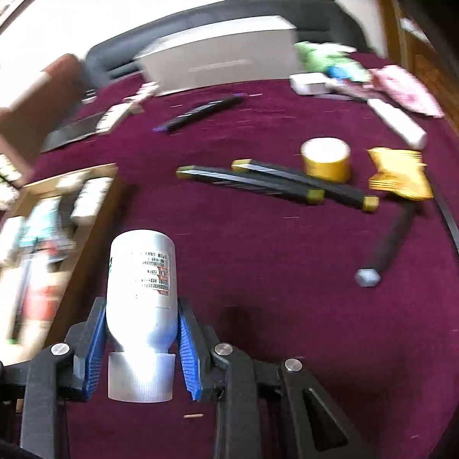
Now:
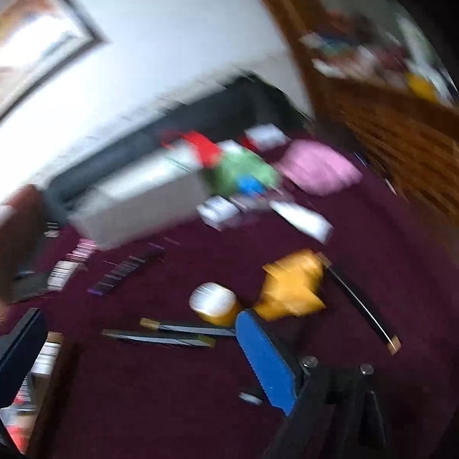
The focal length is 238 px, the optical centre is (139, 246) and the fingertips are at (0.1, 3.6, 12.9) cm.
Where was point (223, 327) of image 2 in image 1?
[332, 181]
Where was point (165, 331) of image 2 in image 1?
[255, 172]
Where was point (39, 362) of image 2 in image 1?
[81, 202]
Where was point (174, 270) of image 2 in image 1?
[258, 119]
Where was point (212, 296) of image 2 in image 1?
[324, 142]
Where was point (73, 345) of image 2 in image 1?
[126, 184]
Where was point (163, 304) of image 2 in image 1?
[247, 147]
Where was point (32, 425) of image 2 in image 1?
[67, 280]
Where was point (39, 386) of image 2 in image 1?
[80, 230]
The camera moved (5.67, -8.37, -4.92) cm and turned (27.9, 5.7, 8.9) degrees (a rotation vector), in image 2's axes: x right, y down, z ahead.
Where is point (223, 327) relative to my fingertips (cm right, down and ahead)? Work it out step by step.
Same point in image 1: (332, 181)
Lens distortion: too large to triangulate
Depth ≈ 23.3 cm
Right of the camera ≈ 9.0 cm
Down from the camera ≈ 8.7 cm
From the fingertips = (right, down, depth) − fingertips = (9.0, 8.7, 23.3) − (0.1, 3.6, 12.9) = (8.9, 5.1, 10.4) cm
Between the fingers? no
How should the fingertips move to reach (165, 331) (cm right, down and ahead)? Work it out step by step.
Same point in image 1: (255, 172)
Lens distortion: too large to triangulate
Depth ≈ 27.6 cm
Right of the camera ≈ 3.1 cm
Down from the camera ≈ 10.5 cm
From the fingertips = (right, down, depth) − fingertips = (3.1, 10.5, 27.6) − (0.1, 3.6, 12.9) = (3.0, 6.9, 14.7) cm
Between the fingers? no
